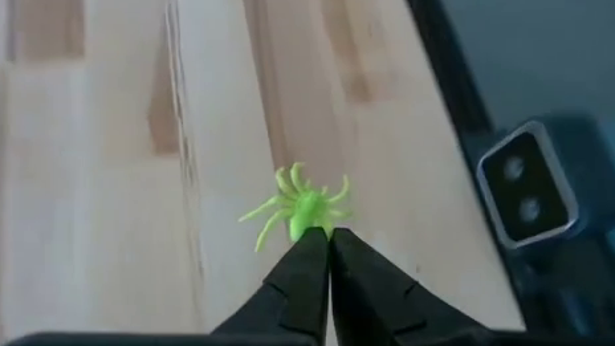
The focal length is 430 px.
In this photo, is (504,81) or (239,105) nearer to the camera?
(239,105)

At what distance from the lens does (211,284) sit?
18.5 cm

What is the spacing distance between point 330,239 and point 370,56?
0.541 ft

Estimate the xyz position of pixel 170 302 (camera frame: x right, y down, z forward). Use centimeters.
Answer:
(-5.9, 5.6, 18.1)

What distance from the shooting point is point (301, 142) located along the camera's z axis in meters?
0.215

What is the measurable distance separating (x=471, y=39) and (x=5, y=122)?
0.864 ft

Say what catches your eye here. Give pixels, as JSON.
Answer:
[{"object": "light green spider trinket", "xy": [301, 204]}]

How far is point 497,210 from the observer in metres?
0.194

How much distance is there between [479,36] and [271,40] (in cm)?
13.1

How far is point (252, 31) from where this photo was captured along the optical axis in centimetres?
23.9

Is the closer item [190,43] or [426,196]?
[426,196]

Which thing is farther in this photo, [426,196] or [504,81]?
[504,81]

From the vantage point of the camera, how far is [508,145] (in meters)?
0.184

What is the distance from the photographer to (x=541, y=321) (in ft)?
0.629

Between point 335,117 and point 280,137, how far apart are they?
0.102 ft

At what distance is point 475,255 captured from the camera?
0.201 metres

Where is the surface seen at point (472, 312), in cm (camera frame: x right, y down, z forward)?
(7.3, 6.2, 19.1)

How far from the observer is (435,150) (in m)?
0.220
